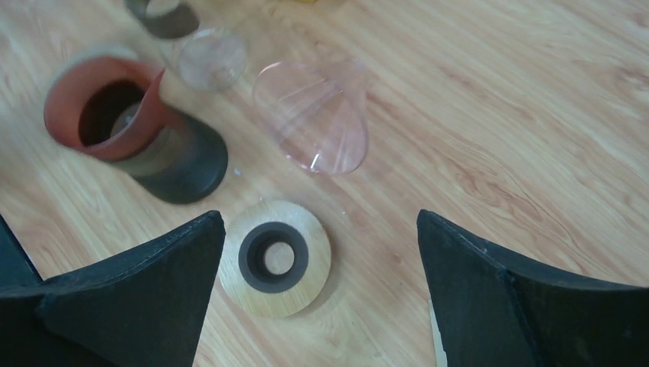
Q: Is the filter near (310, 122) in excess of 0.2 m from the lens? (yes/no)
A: Yes.
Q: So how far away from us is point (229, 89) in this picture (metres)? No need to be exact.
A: Somewhere near 0.36 m.
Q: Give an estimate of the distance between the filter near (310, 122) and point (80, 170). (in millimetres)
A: About 254 mm, straight-line.
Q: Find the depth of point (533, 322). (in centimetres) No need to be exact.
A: About 7 cm.
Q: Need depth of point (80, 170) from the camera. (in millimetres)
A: Close to 352 mm.
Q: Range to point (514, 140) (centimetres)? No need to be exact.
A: Approximately 31 cm.
